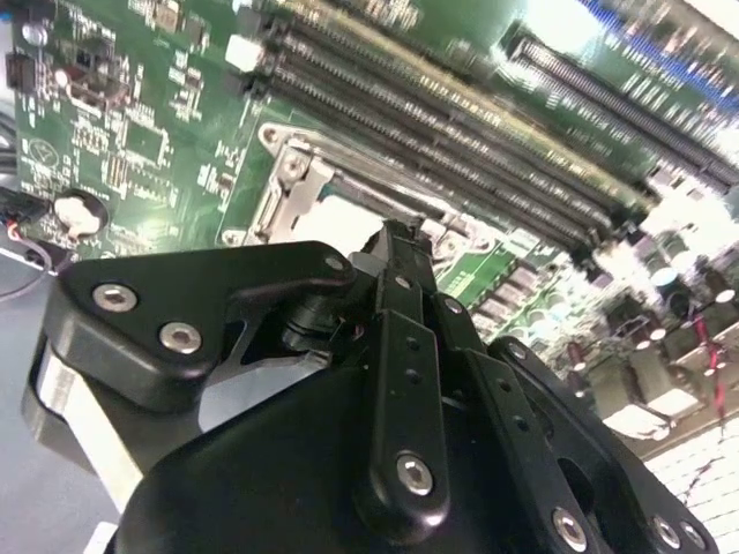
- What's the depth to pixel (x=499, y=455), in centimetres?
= 7.5
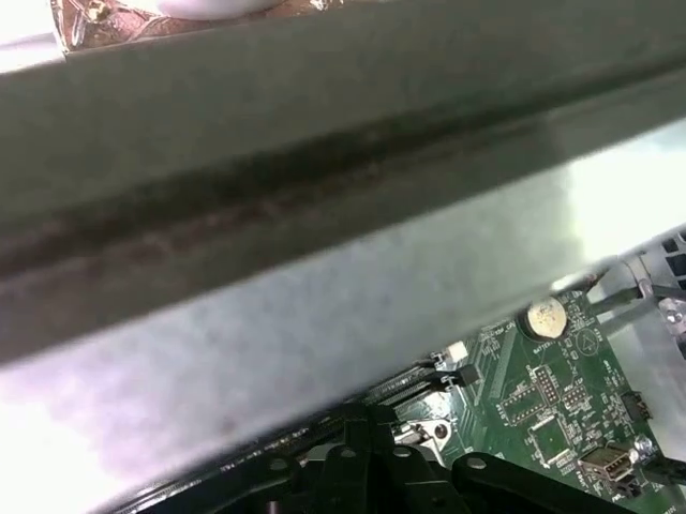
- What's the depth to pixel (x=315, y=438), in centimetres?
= 15.9
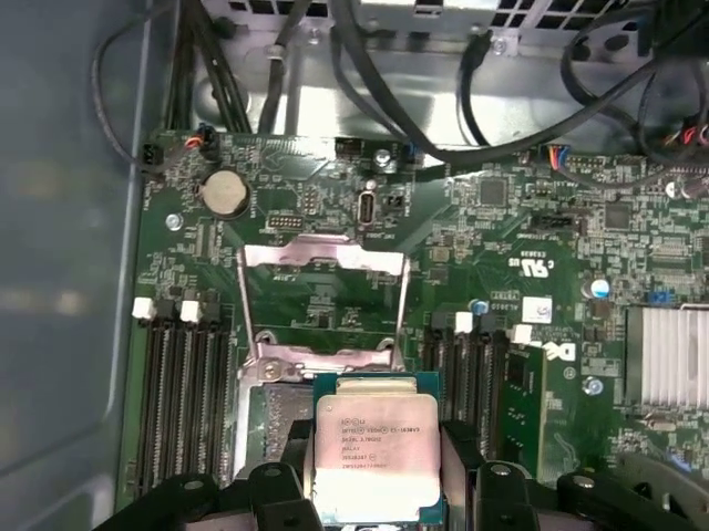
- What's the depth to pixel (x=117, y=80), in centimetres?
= 18.3
